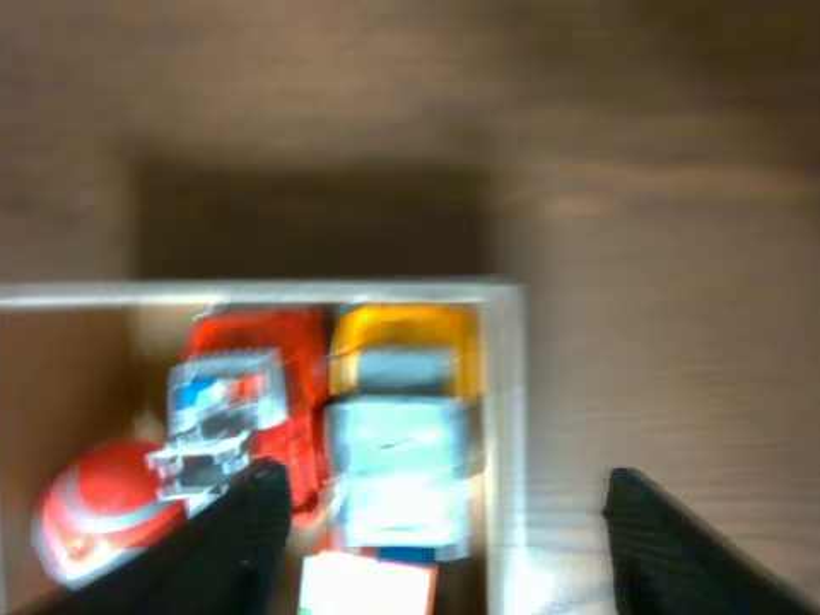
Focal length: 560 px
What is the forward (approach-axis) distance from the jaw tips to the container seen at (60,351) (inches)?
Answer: Still 5.4 in.
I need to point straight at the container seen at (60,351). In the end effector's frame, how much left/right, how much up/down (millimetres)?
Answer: Move 168 mm to the left and 47 mm down.
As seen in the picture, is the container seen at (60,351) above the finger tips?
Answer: Yes.
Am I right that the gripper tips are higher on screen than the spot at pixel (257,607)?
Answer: Yes.
